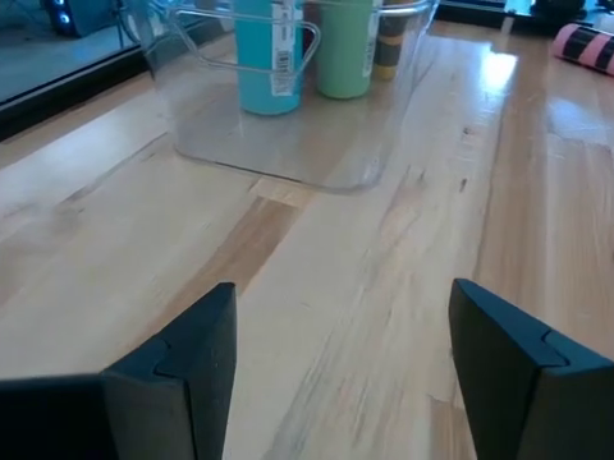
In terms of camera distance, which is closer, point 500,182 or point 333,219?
point 333,219

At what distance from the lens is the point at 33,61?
8.825 feet

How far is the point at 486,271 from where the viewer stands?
0.212 meters

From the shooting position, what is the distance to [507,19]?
21.16 inches

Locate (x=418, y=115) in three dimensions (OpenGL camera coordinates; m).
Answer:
(0.092, 0.095, -0.346)

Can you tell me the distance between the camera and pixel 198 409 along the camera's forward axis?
0.222 ft

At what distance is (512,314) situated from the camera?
8.2cm

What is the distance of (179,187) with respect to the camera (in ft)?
0.849

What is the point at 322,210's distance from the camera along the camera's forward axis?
9.69 inches

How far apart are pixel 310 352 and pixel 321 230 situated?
0.078m

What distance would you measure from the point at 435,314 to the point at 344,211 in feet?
0.273

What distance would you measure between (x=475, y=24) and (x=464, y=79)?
0.213 m

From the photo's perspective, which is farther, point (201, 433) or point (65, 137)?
point (65, 137)

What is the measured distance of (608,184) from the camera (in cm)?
27.7

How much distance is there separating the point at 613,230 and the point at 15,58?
136.68 inches

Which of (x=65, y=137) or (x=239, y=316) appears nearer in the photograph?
(x=239, y=316)

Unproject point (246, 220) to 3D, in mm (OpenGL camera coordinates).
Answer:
(-35, 5, -236)
